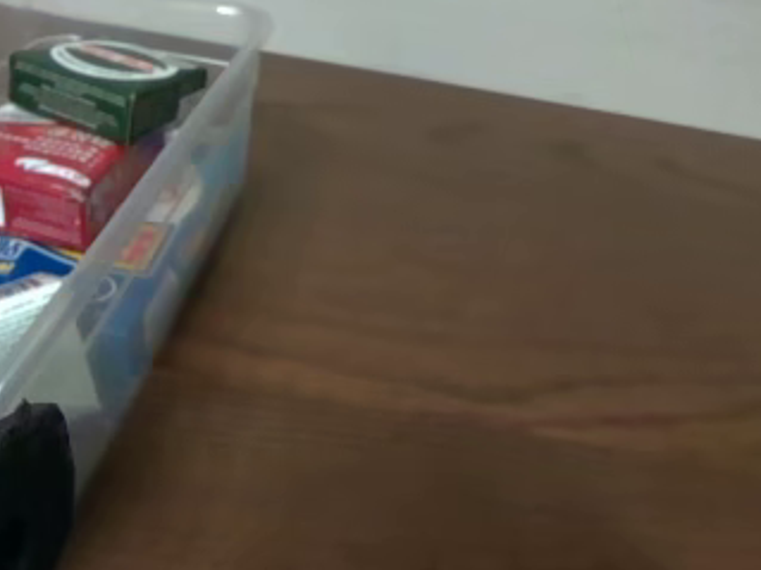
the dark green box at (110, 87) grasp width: 7.2 centimeters.
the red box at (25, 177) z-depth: 30.5 centimeters.
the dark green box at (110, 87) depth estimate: 33.2 centimeters.
